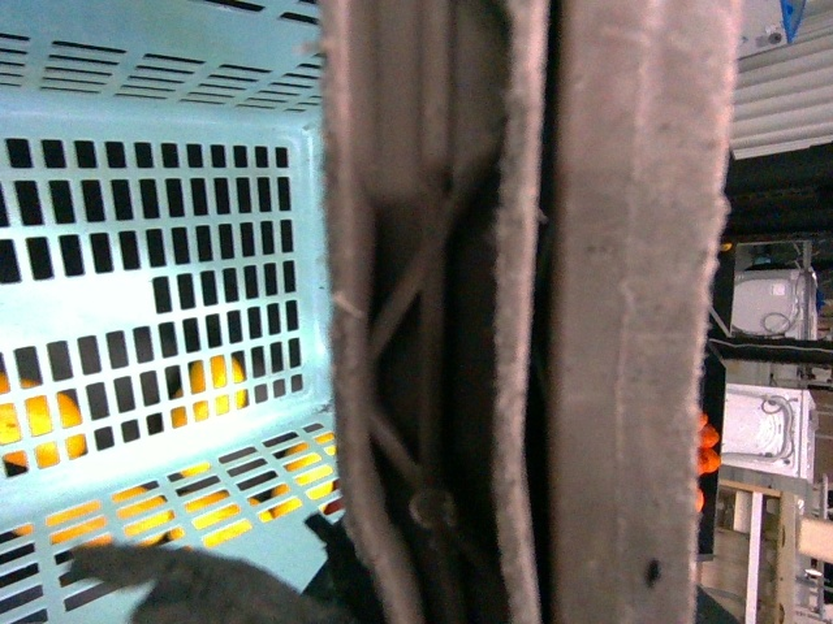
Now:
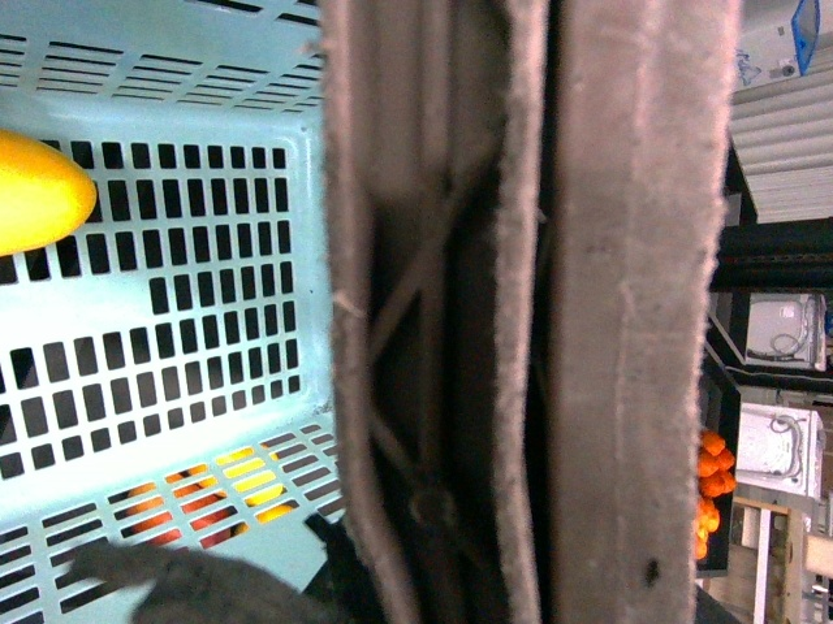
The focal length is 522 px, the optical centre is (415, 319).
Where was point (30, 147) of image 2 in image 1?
moved
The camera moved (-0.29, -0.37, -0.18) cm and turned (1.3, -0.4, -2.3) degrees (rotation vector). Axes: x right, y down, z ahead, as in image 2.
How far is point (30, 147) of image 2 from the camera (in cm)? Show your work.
Same point in image 1: it moved, so can't triangulate
Depth by eye: about 21.5 cm
